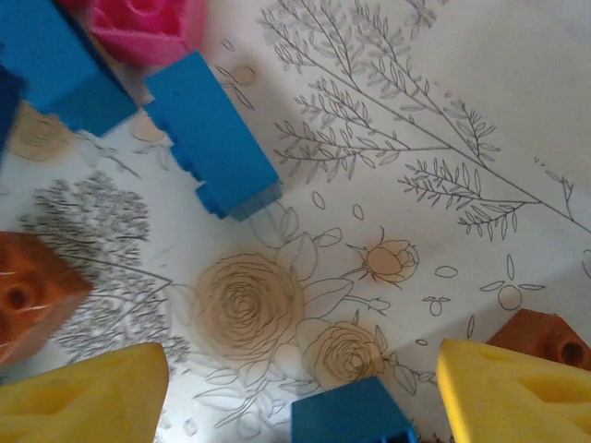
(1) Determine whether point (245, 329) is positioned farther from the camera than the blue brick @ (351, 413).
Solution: yes
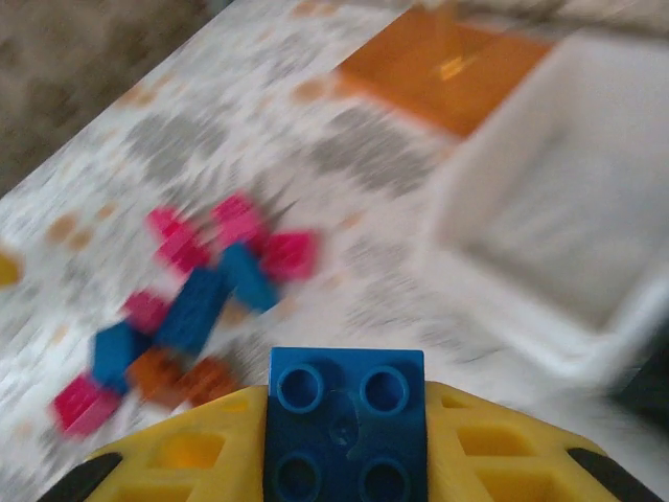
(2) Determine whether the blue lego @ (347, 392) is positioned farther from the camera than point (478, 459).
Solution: yes
